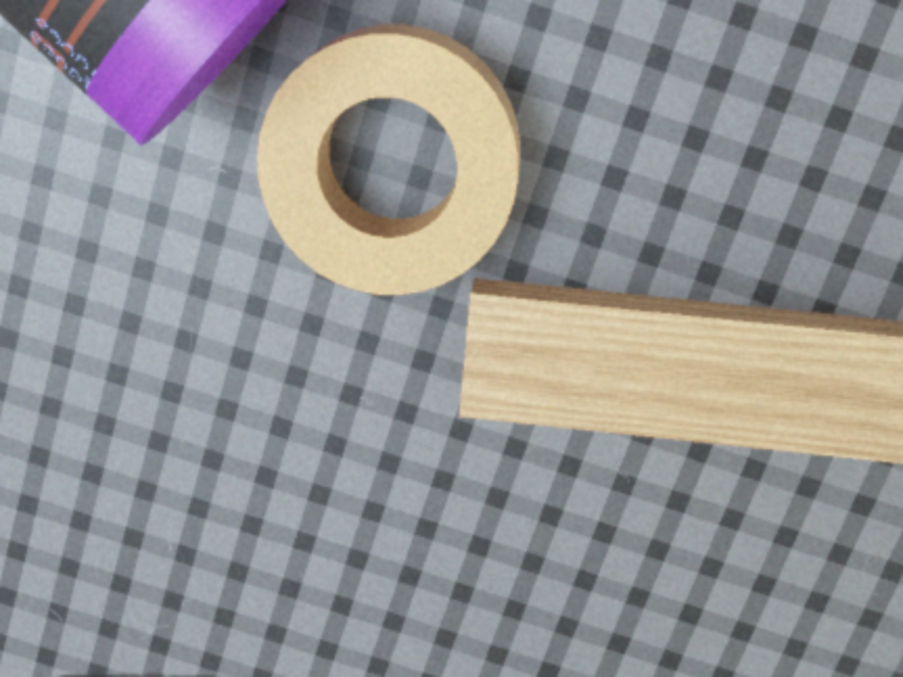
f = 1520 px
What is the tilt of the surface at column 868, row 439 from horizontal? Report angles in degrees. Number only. 0
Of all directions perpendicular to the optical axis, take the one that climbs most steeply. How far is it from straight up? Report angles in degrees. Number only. 72
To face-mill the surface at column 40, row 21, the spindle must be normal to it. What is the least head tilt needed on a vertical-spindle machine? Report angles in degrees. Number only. 42
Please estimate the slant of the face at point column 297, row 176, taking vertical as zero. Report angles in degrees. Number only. 90
